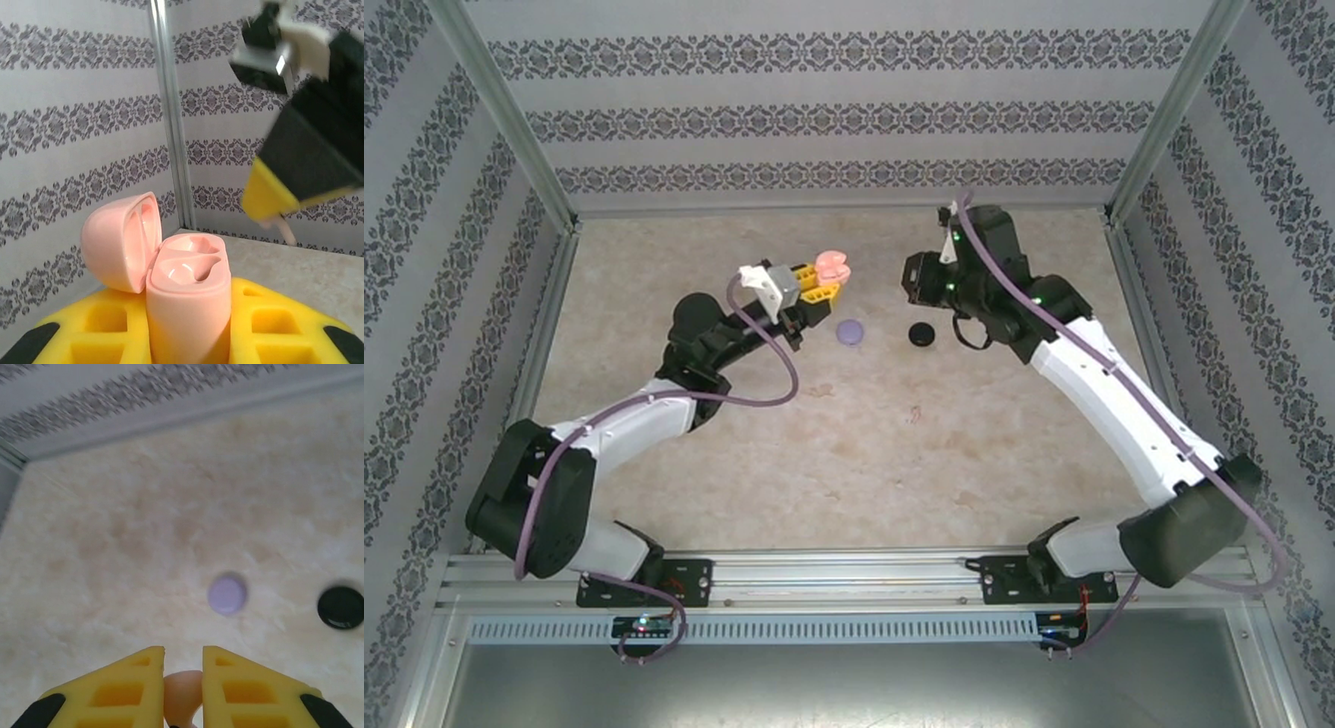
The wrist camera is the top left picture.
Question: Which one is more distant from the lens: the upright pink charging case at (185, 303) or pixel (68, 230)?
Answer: Pixel (68, 230) is further away.

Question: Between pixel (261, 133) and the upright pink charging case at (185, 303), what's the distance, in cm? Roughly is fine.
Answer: roughly 69 centimetres

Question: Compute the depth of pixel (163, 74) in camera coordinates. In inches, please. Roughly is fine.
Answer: 31 inches.

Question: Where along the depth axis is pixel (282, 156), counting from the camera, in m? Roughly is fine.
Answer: I'd say 0.16 metres.

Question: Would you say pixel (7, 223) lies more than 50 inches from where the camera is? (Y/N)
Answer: N.

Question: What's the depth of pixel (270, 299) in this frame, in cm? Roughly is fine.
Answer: Roughly 7 centimetres.

